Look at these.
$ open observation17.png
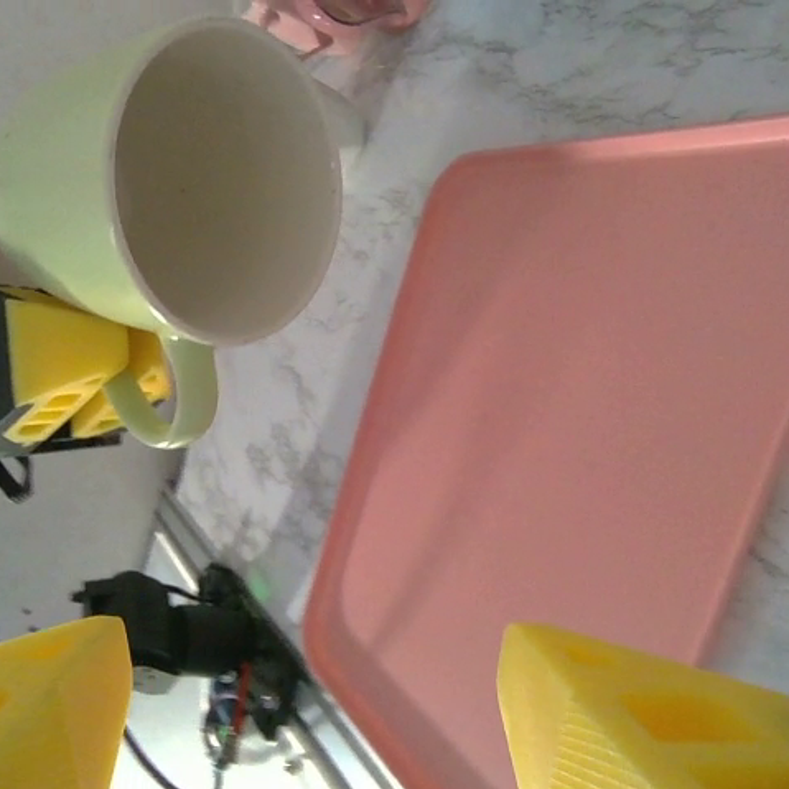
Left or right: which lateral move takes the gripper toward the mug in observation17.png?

left

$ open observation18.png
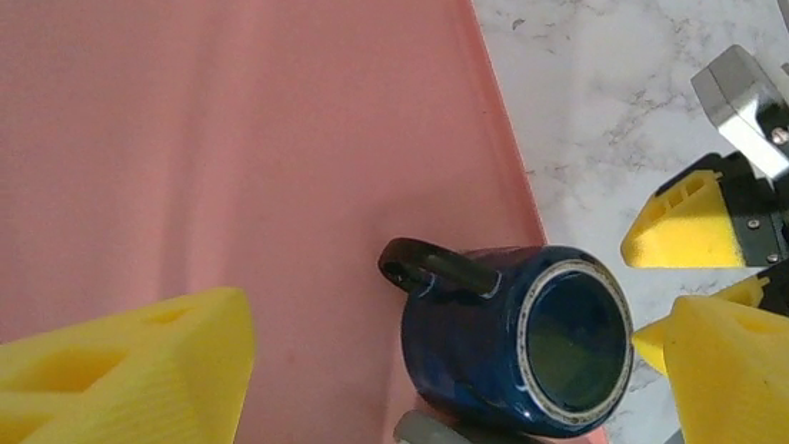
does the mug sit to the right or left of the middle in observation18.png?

right

